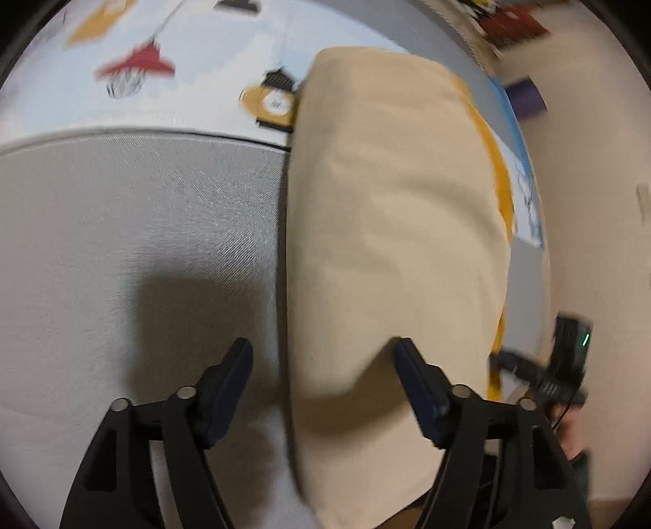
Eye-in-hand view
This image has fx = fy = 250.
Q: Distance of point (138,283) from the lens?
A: ~4.4 inches
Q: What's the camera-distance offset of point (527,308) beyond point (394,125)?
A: ~14.0 inches
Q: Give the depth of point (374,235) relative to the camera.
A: ~4.8 inches
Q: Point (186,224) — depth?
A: ~5.0 inches
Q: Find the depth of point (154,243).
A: ~4.6 inches
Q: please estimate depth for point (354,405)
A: ~4.6 inches
